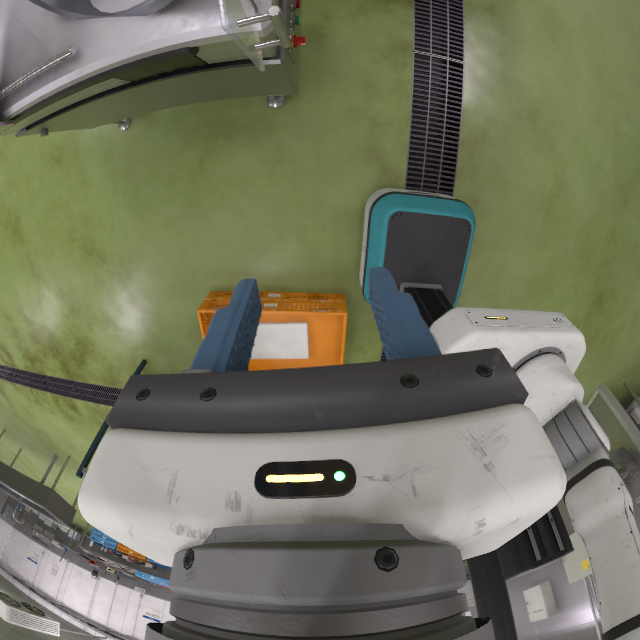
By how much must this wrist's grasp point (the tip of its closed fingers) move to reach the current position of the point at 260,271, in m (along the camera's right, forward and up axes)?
(-0.285, 1.284, 0.218)

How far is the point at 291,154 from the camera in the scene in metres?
1.16

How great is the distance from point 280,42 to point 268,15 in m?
0.08

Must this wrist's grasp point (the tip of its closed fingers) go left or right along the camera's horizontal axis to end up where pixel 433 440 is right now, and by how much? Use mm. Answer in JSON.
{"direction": "right", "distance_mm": 26}

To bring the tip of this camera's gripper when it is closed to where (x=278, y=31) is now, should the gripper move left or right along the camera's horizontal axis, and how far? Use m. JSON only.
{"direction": "left", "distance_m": 0.037}

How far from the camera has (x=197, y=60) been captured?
0.40 metres

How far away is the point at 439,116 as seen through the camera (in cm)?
115.4

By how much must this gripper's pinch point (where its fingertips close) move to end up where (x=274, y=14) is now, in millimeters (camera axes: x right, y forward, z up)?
(-35, 1, 243)

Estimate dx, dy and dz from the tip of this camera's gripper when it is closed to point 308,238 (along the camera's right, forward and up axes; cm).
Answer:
(-4.9, 119.6, 35.6)

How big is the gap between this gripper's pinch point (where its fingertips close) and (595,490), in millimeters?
424

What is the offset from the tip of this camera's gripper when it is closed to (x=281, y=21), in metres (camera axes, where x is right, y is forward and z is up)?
(-0.032, 0.018, 0.255)

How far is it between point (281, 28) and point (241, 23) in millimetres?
43

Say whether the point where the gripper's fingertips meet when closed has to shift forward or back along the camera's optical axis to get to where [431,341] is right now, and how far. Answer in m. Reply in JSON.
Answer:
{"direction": "back", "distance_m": 0.061}

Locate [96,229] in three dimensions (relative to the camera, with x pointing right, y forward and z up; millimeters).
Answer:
(-1213, 1294, 491)

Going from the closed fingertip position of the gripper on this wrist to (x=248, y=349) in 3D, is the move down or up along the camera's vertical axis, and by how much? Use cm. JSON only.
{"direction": "down", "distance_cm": 3.0}

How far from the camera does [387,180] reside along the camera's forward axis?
1209mm

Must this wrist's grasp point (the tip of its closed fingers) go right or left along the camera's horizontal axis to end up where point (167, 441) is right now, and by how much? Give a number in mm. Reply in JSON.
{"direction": "left", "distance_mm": 31}

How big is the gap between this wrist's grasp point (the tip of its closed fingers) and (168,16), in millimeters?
490

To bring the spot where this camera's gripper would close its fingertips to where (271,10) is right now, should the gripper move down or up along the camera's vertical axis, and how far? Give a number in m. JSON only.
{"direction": "up", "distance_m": 0.247}
